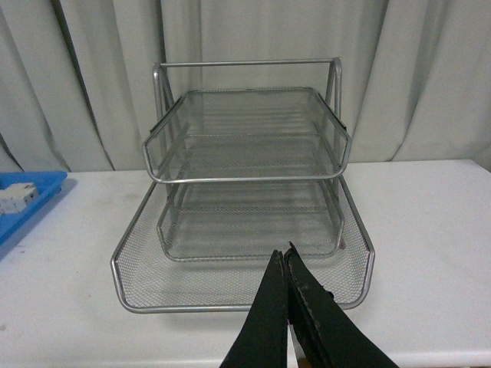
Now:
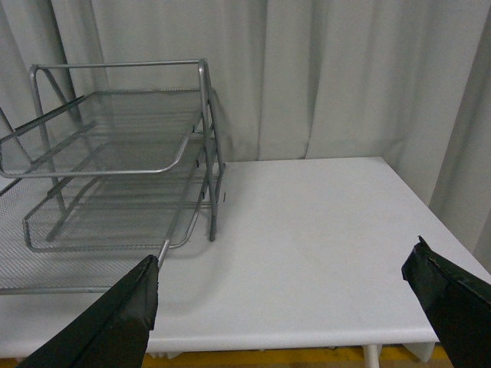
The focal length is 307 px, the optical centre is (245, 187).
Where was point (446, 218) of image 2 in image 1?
hidden
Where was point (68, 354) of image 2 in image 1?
on the gripper
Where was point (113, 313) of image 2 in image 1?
on the gripper
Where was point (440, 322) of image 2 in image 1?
on the gripper
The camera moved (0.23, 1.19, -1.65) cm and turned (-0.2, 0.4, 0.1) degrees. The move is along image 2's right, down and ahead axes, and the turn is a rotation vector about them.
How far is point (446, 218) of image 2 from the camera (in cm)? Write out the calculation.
In image 1: hidden, so can't triangulate
Depth by eye ≈ 78.7 cm
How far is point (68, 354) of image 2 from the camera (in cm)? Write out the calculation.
In image 1: it moves with the camera, so can't triangulate
Depth by eye ≈ 6.2 cm
